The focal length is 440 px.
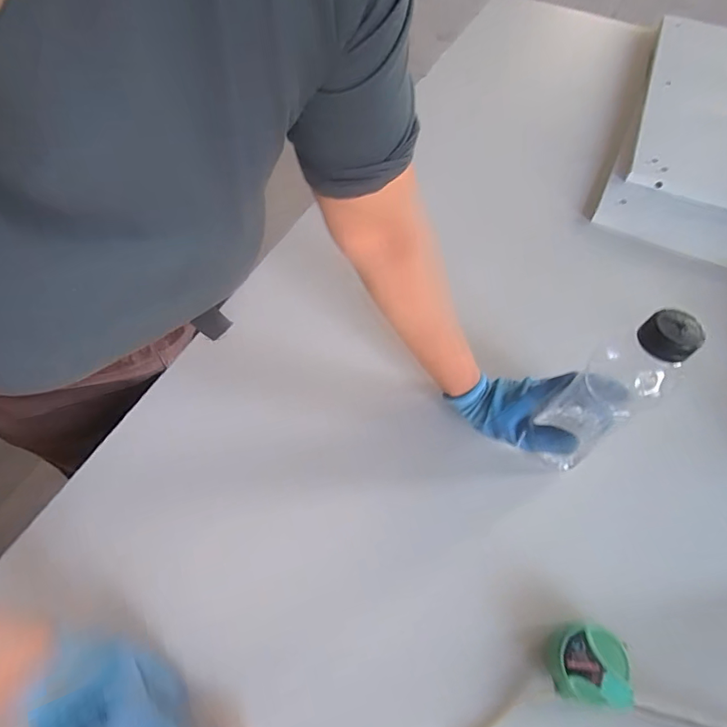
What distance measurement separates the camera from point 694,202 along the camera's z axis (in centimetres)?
76.8

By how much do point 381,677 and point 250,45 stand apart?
0.53m

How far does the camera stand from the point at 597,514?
645 millimetres

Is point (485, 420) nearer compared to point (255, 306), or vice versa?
point (485, 420)

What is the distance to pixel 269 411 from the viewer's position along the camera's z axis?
1.902ft

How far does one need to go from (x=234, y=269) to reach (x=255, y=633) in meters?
0.39

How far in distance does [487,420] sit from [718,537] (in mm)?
369

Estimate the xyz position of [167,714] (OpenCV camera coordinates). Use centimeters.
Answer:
(-15.9, 28.5, 33.2)

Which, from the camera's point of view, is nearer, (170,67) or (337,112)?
(170,67)

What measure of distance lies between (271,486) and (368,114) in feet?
1.38

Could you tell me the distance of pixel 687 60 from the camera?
1031 millimetres

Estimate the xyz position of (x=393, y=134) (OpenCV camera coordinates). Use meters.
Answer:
(0.020, -0.153, 0.311)

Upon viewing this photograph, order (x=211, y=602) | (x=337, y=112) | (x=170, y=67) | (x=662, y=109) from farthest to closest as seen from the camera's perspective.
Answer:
(x=662, y=109)
(x=211, y=602)
(x=337, y=112)
(x=170, y=67)

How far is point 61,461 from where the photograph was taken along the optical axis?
0.65 metres

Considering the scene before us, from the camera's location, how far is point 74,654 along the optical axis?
33.0 centimetres

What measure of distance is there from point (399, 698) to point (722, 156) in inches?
40.73

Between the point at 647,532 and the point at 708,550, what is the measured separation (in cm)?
7.2

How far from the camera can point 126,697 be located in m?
0.32

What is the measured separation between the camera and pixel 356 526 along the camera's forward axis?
53.0 centimetres

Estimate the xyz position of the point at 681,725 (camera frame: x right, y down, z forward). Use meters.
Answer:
(0.278, 0.317, 0.361)

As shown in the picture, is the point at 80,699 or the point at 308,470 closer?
the point at 80,699

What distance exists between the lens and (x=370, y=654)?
0.45 m

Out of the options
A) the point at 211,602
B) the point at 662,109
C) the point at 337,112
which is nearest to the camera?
the point at 337,112
